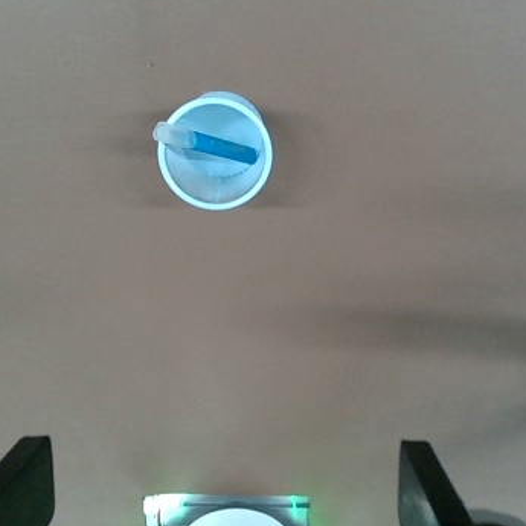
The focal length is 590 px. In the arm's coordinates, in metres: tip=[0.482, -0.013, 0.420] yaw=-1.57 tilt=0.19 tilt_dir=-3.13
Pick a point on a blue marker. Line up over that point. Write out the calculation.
Blue marker: at (180, 137)
Going straight down, the gripper lands at: (251, 191)
Gap right in the image ≈ -0.054 m
Gap up in the image ≈ 0.046 m
Image right, in the arm's axes = (cos(yaw), sin(yaw)) = (cos(-1.57), sin(-1.57)) = (0.001, -1.000)
Image up, in the arm's axes = (-sin(yaw), cos(yaw)) = (1.000, 0.001)
Move = gap right × image right + gap up × image up = -0.054 × (0.001, -1.000) + 0.046 × (1.000, 0.001) = (0.046, 0.054) m
New position = tip + move = (0.482, -0.013) + (0.046, 0.054) = (0.528, 0.041) m
Distance to move = √(0.046² + 0.054²) = 0.071 m
Lined up before the move (within 0.02 m)? 0.071 ≥ 0.02, so no
